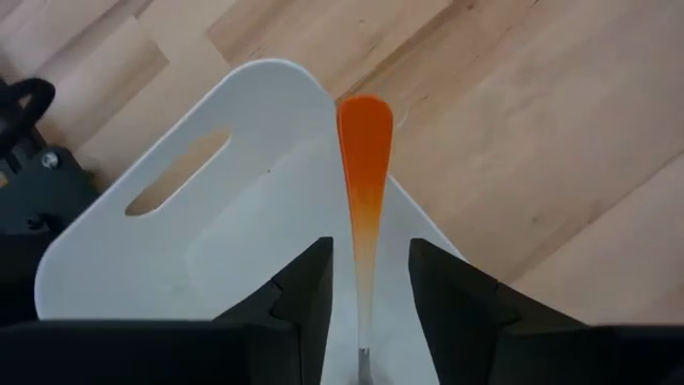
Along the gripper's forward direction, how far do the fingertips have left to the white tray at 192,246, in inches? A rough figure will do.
4 in
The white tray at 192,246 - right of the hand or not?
no
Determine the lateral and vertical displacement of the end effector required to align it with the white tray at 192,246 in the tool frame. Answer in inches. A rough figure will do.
left by 4 in, then down by 2 in
